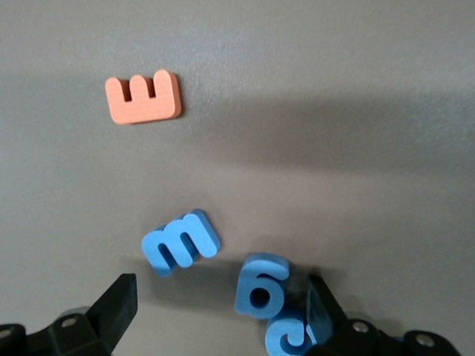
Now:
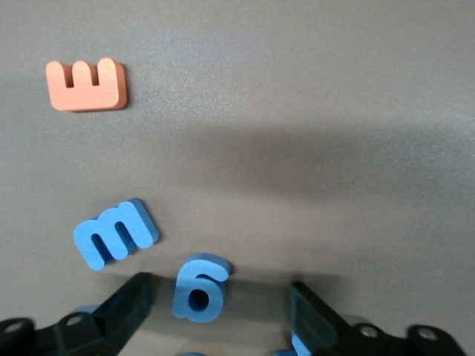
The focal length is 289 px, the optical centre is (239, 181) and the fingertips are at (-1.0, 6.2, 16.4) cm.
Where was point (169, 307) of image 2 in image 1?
[232, 305]
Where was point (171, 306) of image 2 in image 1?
[233, 304]
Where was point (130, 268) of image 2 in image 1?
[195, 273]
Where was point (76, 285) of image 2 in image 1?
[145, 291]
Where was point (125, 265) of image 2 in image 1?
[189, 272]
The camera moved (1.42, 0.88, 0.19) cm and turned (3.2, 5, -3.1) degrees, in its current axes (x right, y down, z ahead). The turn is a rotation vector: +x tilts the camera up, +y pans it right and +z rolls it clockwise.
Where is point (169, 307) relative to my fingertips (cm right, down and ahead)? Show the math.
Same point in image 1: (232, 305)
Lens distortion: small
Corrected for the turn = (232, 305) rotated by (-3.2, -5, 3.1) degrees = (199, 324)
Parallax in x = 199 - 169 = 30 px
Pixels from centre = 199 - 239 = -40 px
Depth = (focal length · move right - pixels from centre · move ahead) / parallax = (289 · 1.42 - (-40) · 0.19) / 30 = (410.38 - (-7.6)) / 30 = 417.98 / 30 = 13.9 cm
Right of the camera = (x - centre x) · depth / focal length = (169 - 239) · 13.9 / 289 = -3.4 cm
Down from the camera = (y - centre y) · depth / focal length = (307 - 181) · 13.9 / 289 = 6.1 cm
Offset = (right, down, depth) - fingertips = (-3.4, 6.1, 13.9) - (-1.0, 6.2, 16.4) = (-2.4, -0.1, -2.5) cm
Is that point where the fingertips would close? maybe
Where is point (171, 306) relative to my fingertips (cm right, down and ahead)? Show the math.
Same point in image 1: (233, 304)
Lens distortion: small
Corrected for the turn = (233, 304) rotated by (-3.2, -5, 3.1) degrees = (200, 323)
Parallax in x = 200 - 171 = 29 px
Pixels from centre = 200 - 239 = -39 px
Depth = (focal length · move right - pixels from centre · move ahead) / parallax = (289 · 1.42 - (-39) · 0.19) / 29 = (410.38 - (-7.41)) / 29 = 417.79 / 29 = 14.4 cm
Right of the camera = (x - centre x) · depth / focal length = (171 - 239) · 14.4 / 289 = -3.4 cm
Down from the camera = (y - centre y) · depth / focal length = (306 - 181) · 14.4 / 289 = 6.2 cm
Offset = (right, down, depth) - fingertips = (-3.4, 6.2, 14.4) - (-1.0, 6.2, 16.4) = (-2.4, 0.0, -2.0) cm
Is that point where the fingertips would close? maybe
